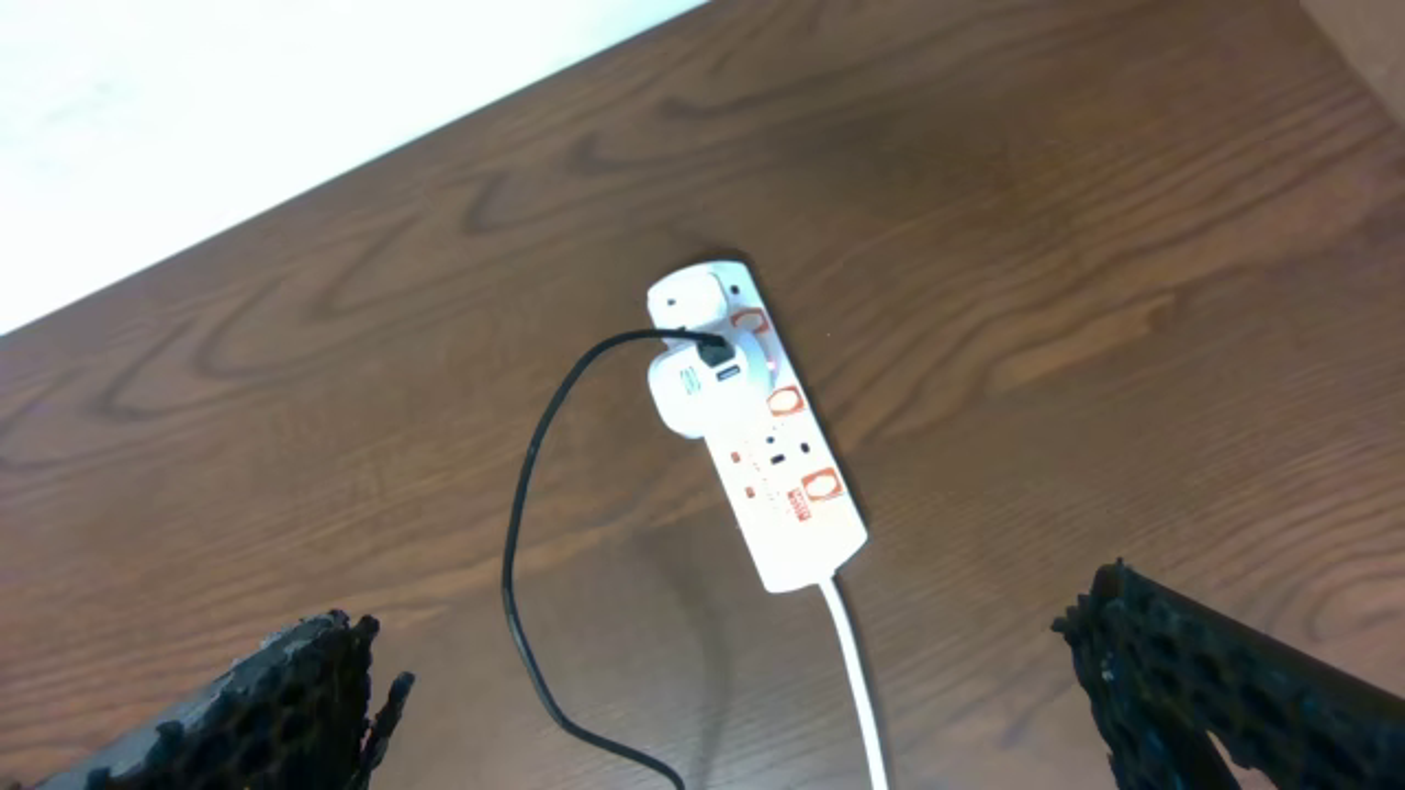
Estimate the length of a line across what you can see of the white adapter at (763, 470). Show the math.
Real size ≈ 20.6 cm
Edges: (674, 275), (815, 582)
Size in the image = √((815 - 674)² + (582 - 275)²) = 338 px
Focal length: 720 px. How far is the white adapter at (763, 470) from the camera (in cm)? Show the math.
Distance from the camera = focal length · real size / size in the image = 720 · 20.6 / 338 = 43.9 cm
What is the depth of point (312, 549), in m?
0.494
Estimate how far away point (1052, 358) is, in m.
0.428
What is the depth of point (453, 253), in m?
0.527
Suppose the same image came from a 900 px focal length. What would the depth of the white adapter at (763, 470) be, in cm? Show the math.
Distance from the camera = focal length · real size / size in the image = 900 · 20.6 / 338 = 54.9 cm
